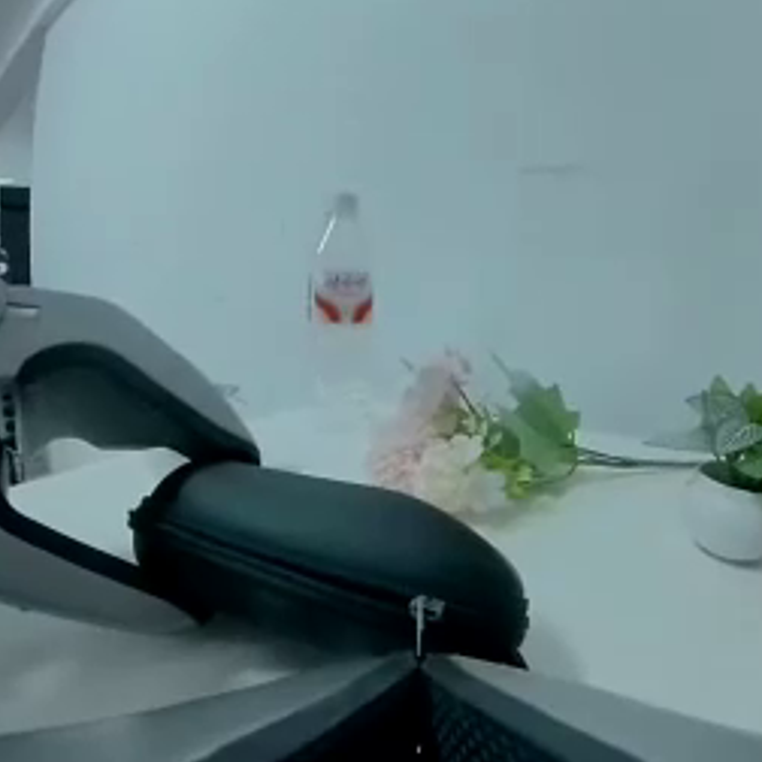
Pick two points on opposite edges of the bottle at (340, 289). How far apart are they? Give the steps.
Actual size ≈ 19.5 cm
Edge pixels: (340, 195), (340, 403)
Size in the image = 403 − 195 = 208 px
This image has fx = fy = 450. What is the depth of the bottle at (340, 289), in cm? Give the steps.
Depth = focal length × actual size ÷ size in the image = 450 × 19.5 ÷ 208 = 42.2 cm
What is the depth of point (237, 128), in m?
0.73
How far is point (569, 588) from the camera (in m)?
0.20
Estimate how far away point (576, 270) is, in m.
0.53
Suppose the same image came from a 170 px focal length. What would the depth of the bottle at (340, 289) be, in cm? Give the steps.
Depth = focal length × actual size ÷ size in the image = 170 × 19.5 ÷ 208 = 15.9 cm
